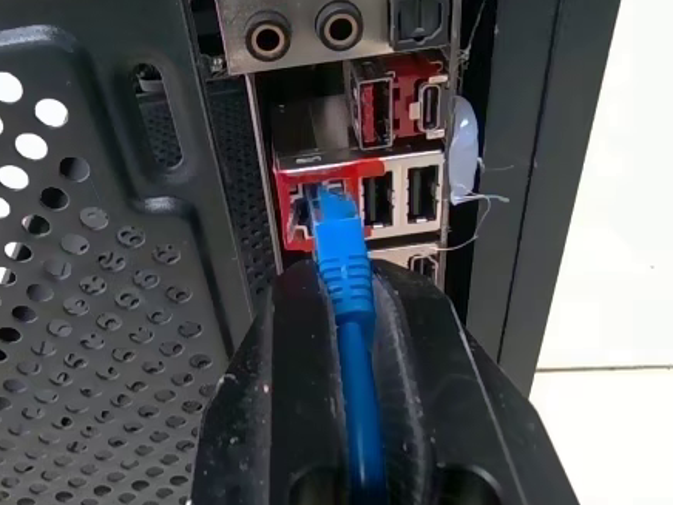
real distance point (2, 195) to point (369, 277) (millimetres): 65
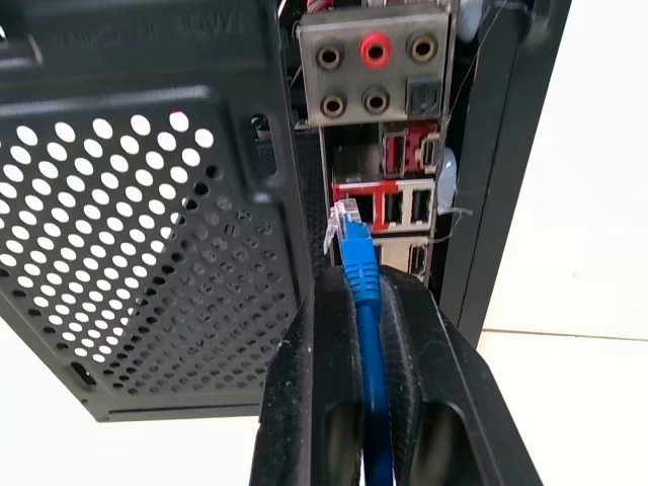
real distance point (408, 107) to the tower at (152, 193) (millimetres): 80
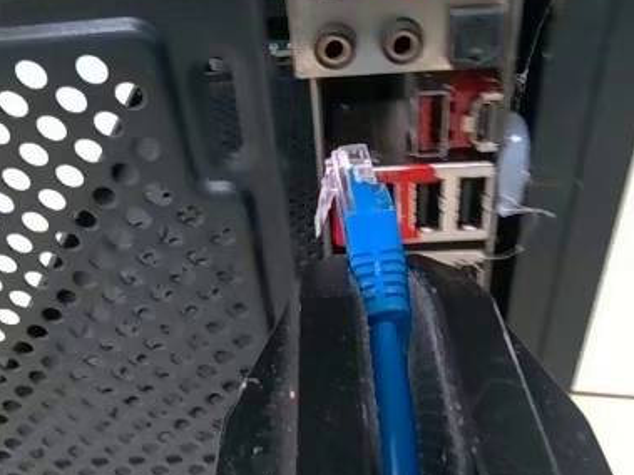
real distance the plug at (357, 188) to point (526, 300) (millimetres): 69
